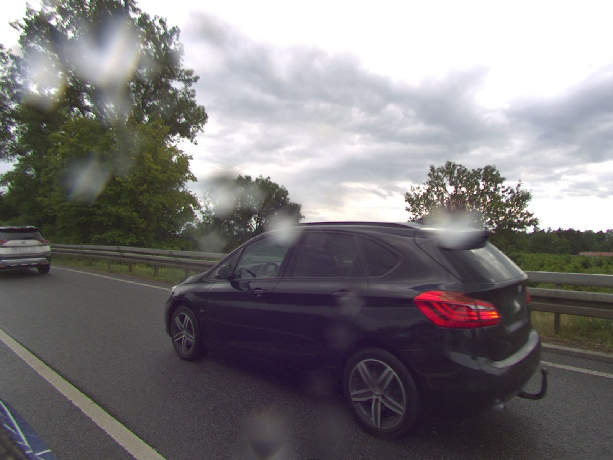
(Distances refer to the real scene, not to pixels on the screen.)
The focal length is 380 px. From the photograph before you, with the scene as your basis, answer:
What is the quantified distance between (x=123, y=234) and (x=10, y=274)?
1265cm

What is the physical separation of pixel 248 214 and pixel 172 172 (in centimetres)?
1650

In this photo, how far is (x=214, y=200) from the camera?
5194 cm

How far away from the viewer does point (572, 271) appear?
2.07m

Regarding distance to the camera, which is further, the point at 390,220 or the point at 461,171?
the point at 461,171

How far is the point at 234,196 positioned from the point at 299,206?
280 inches

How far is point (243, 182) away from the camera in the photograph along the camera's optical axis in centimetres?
4101

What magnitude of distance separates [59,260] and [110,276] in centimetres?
154

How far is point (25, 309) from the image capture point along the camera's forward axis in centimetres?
777

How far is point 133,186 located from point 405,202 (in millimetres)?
19365

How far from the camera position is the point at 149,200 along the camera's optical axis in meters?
22.9

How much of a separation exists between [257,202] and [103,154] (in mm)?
18128

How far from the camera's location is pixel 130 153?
90.8 ft

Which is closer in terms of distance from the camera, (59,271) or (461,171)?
(59,271)

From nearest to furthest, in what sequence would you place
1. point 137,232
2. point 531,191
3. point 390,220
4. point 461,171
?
point 390,220, point 137,232, point 531,191, point 461,171

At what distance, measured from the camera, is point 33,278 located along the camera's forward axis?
1285 centimetres

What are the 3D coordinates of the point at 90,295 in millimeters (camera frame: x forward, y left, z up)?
(9195, 5106, -1511)

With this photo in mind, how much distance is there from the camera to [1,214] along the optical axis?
2170 inches

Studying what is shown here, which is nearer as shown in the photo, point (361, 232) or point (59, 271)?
point (361, 232)

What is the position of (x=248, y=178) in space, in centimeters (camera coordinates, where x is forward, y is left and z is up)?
(4146, 625, 547)

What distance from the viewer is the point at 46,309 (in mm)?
7758

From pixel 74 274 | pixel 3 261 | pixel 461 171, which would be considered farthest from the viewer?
pixel 461 171

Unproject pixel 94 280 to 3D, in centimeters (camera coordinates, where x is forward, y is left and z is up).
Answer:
(1231, 672, -155)
